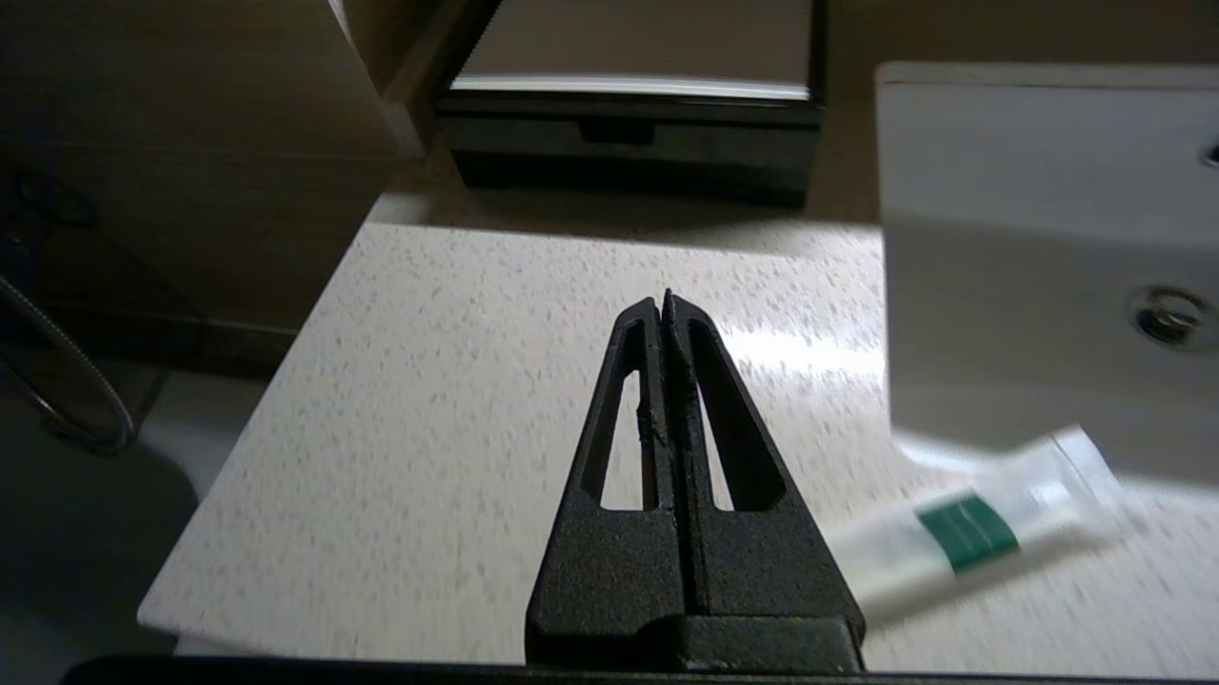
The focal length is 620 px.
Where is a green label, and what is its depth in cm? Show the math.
Pixel: (975, 536)
Endpoints: (938, 542), (1000, 517)
Apparent size = √((1000 − 938)² + (542 − 517)²) = 67 px
Real size ≈ 2.7 cm
Distance = focal length × real size ÷ apparent size = 620 × 2.7 ÷ 67 = 25.0 cm
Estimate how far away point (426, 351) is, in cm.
33.2
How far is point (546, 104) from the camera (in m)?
0.33
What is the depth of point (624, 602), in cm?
7.0
